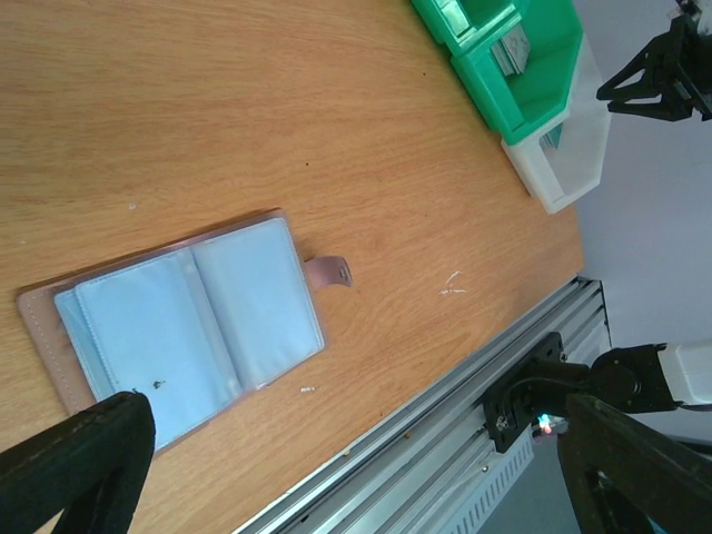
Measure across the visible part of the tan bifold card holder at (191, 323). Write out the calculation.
Real span ≈ 14.6 cm
Edges: (53, 382), (311, 298)
Span in the image = √((311 − 53)² + (382 − 298)²) = 271 px
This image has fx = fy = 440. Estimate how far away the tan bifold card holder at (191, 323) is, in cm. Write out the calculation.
Depth = focal length × real span / span in the image = 440 × 14.6 / 271 = 23.7 cm
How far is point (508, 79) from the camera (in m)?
0.535
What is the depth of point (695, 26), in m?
0.438
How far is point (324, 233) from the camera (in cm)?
32.5
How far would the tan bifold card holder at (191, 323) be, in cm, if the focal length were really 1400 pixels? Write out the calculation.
Depth = focal length × real span / span in the image = 1400 × 14.6 / 271 = 75.4 cm
